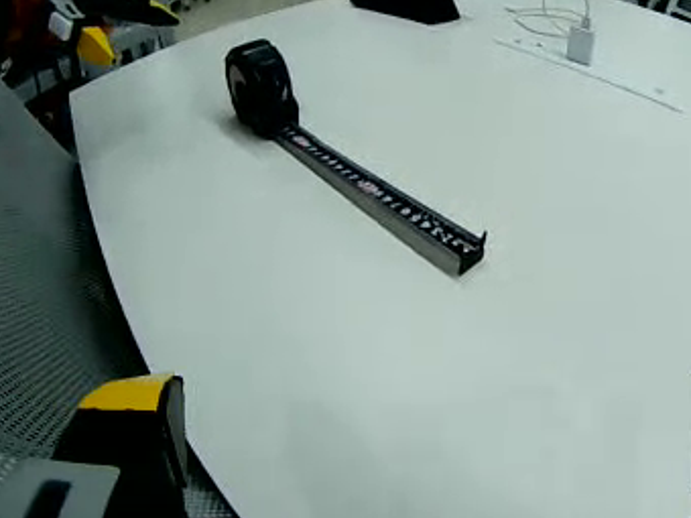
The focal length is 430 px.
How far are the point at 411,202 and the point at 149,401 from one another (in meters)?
0.239

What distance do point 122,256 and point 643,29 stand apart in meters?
0.938

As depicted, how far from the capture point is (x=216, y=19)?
3273mm

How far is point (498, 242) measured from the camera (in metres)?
0.287

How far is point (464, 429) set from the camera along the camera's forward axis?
8.02 inches

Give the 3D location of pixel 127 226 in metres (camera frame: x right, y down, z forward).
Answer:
(-0.190, -0.020, 0.340)

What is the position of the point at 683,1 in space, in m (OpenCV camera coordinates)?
(2.247, -1.684, 1.846)

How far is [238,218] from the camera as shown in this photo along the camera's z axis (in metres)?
0.332

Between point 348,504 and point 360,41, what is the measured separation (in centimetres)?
59.3

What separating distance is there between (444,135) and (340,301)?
0.208m

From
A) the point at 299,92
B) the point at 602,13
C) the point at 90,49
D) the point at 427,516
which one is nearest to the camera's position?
the point at 427,516

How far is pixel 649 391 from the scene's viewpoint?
0.194 m

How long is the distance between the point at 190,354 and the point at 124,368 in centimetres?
5.9

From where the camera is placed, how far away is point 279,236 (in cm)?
31.4

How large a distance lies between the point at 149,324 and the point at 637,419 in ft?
0.983

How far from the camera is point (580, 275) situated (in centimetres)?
25.7

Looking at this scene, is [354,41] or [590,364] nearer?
[590,364]

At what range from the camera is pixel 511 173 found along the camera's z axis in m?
0.337

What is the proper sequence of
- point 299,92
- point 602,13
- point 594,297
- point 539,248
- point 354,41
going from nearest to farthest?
point 594,297 → point 539,248 → point 299,92 → point 354,41 → point 602,13

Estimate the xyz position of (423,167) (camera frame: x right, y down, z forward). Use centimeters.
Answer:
(6.6, -7.7, 35.4)

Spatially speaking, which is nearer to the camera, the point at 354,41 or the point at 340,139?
the point at 340,139

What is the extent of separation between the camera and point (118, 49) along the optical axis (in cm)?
100.3

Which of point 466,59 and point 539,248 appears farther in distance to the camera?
point 466,59
